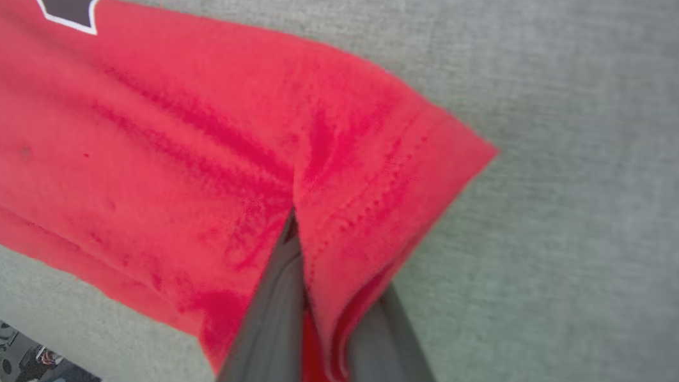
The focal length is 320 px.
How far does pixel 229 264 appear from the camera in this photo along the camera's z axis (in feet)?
0.387

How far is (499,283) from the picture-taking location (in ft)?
0.335

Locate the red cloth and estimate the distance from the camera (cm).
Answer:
(169, 124), 11.6 cm

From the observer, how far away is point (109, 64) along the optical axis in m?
0.117

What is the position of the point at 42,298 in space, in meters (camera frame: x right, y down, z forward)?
(-0.161, 0.059, 0.158)

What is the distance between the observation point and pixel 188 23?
0.350ft

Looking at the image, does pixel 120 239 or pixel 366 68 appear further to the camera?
pixel 120 239

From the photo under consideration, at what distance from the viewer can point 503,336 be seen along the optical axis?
4.11 inches

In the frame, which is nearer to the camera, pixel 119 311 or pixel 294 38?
pixel 294 38

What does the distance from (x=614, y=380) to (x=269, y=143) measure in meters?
0.134

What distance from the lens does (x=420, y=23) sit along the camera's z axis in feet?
0.319

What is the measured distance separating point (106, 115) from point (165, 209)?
0.156 ft

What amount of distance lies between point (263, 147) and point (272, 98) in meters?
0.017

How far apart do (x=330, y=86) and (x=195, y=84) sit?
5.2 cm

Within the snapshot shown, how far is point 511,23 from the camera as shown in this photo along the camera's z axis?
93 mm

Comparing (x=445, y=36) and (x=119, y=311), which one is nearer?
(x=445, y=36)

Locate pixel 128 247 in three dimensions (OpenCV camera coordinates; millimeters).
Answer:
(-91, 24, 129)

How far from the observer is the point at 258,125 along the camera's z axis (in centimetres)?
10.7
